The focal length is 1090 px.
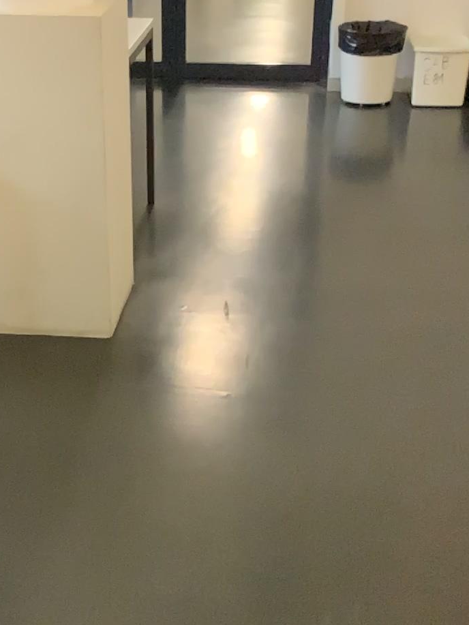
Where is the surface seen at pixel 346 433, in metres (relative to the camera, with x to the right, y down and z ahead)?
(0.29, 0.32, 2.87)

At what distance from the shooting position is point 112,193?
11.0ft

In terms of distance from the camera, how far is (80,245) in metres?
3.32

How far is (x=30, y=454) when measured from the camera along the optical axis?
274 cm

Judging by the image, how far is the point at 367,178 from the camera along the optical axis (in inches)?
199

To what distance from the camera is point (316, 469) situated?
8.89 feet

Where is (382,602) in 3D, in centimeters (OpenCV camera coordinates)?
(31, 60, 224)

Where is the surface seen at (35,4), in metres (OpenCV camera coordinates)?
(-0.55, -0.85, 3.05)

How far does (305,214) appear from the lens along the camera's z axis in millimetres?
4559

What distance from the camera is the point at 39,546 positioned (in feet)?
7.82

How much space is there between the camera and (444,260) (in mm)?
4071

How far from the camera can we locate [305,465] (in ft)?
8.96
